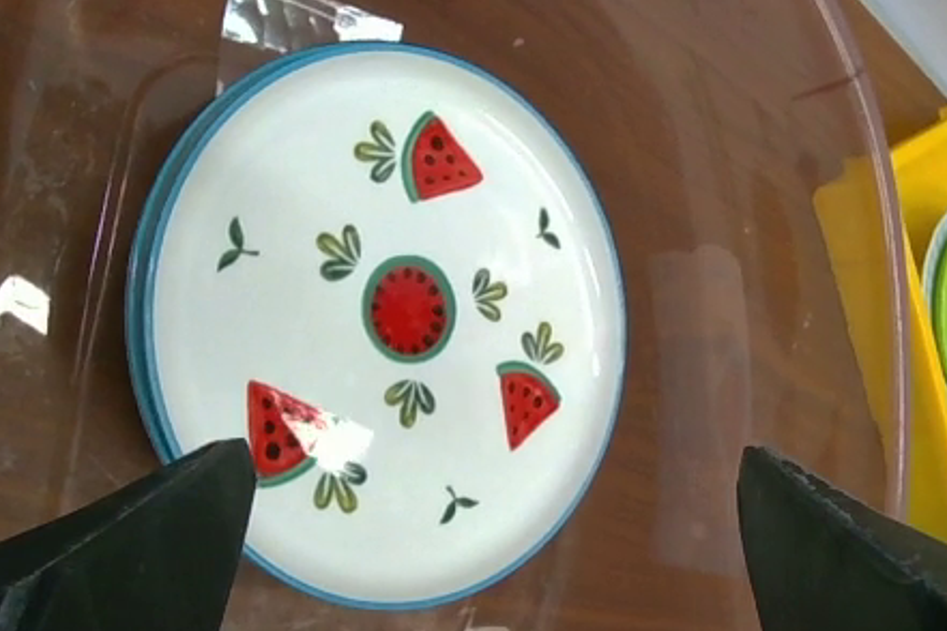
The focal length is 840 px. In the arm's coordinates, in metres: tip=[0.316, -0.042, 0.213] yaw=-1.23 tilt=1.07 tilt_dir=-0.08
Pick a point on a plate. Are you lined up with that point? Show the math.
Plate: pixel (379, 295)
Spot straight below the gripper: (181, 427)
Gap right in the image ≈ 0.057 m
Gap up in the image ≈ 0.049 m
Image right, in the arm's axes = (cos(yaw), sin(yaw)) = (cos(-1.23), sin(-1.23)) = (0.334, -0.942)
Image up, in the arm's axes = (-sin(yaw), cos(yaw)) = (0.942, 0.334)
Move = gap right * image right + gap up * image up = 0.057 * (0.334, -0.942) + 0.049 * (0.942, 0.334) = (0.065, -0.037) m
New position = tip + move = (0.316, -0.042) + (0.065, -0.037) = (0.381, -0.079) m
Length of the move = sqrt(0.065^2 + (-0.037)^2) = 0.075 m
Lined up (within 0.02 m)? 0.075 >= 0.02, so no
